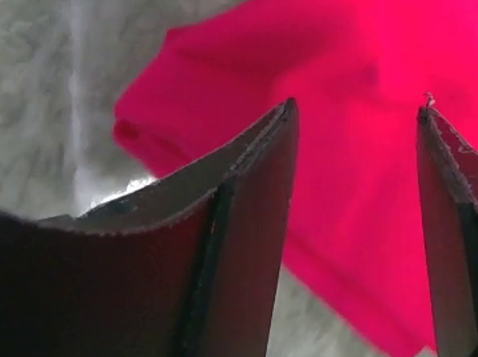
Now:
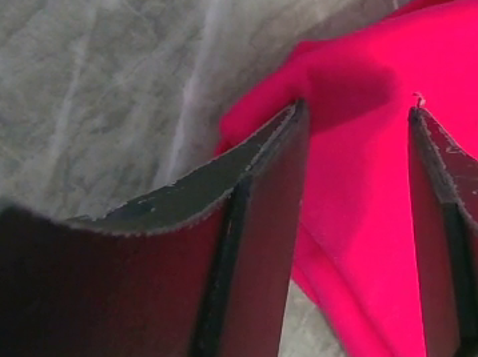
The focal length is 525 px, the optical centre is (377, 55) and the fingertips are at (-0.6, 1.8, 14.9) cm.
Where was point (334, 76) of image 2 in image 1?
[216, 53]
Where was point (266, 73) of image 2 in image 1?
[146, 61]
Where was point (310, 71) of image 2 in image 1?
[188, 52]
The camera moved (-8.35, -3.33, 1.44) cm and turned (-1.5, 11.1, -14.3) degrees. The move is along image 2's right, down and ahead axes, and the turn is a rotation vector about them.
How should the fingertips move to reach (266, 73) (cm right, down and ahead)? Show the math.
Same point in image 1: (146, 61)
Lens distortion: small
Without the rotation = (146, 61) rotated by (1.5, -11.1, 14.3) degrees = (20, -30)
Shift in x = 20 - 266 = -246 px
Pixels from centre = 20 - 377 = -357 px
Depth = (focal length × move right - pixels from centre × move ahead) / shift = (525 × (-8.35) - (-357) × 1.44) / (-246) = (-4383.75 - (-514.08)) / (-246) = -3869.67 / (-246) = 15.7 cm
Right of the camera = (x - centre x) × depth / focal length = (266 - 377) × 15.7 / 525 = -3.3 cm
Down from the camera = (y - centre y) × depth / focal length = (73 - 55) × 15.7 / 525 = 0.5 cm
From the fingertips = (right, down, depth) - fingertips = (-3.3, 0.5, 15.7) - (-0.6, 1.8, 14.9) = (-2.7, -1.3, 0.8) cm
Would closing now pinch that exact spot? maybe
